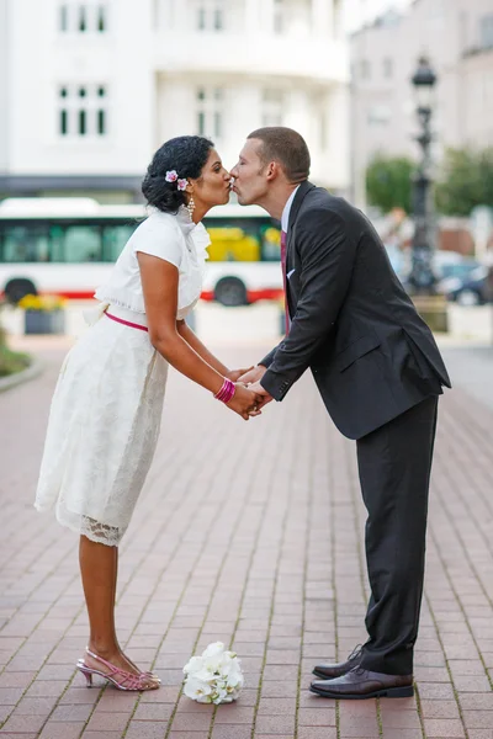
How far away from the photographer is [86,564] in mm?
4828

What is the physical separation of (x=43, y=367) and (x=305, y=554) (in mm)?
13153

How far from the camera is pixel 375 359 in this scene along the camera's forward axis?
4574mm

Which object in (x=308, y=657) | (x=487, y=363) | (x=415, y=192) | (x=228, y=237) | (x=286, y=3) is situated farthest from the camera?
(x=286, y=3)

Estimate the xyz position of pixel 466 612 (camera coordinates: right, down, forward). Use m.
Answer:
(0.92, 1.02, 5.98)

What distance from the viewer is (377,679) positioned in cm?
471

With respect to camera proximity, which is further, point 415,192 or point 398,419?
point 415,192

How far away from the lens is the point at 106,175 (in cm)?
4700

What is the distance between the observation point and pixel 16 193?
4734cm

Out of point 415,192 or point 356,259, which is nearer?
point 356,259

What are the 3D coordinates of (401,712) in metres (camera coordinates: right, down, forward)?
(0.49, 1.09, 4.55)

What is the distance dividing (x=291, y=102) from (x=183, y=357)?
152 feet

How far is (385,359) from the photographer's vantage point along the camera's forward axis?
15.0 ft

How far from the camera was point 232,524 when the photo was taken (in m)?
8.17

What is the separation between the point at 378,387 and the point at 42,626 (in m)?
2.00

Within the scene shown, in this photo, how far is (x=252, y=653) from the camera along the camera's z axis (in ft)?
17.4

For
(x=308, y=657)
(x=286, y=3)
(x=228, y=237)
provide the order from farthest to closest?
(x=286, y=3), (x=228, y=237), (x=308, y=657)

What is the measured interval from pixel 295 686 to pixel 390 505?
735 mm

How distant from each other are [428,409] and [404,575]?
0.54 metres

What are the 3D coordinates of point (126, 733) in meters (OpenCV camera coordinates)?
(-0.36, 1.11, 4.35)

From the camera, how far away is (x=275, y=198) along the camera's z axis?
185 inches

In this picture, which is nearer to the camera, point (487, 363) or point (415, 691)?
point (415, 691)

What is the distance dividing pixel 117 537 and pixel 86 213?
3501 centimetres
